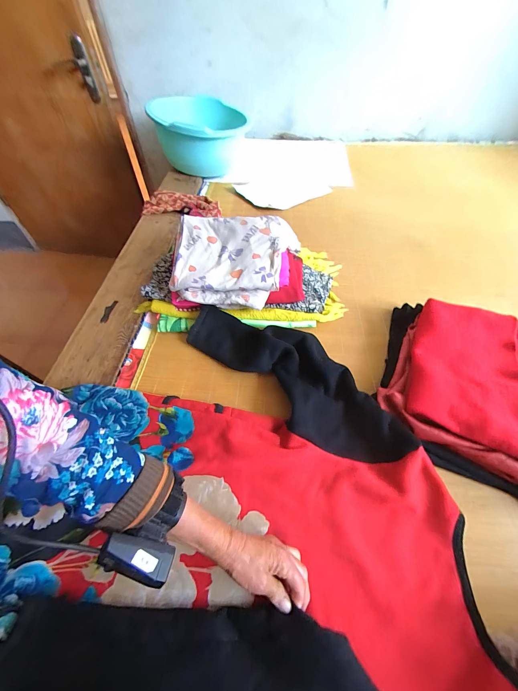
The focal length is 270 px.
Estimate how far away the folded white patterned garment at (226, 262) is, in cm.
60.5
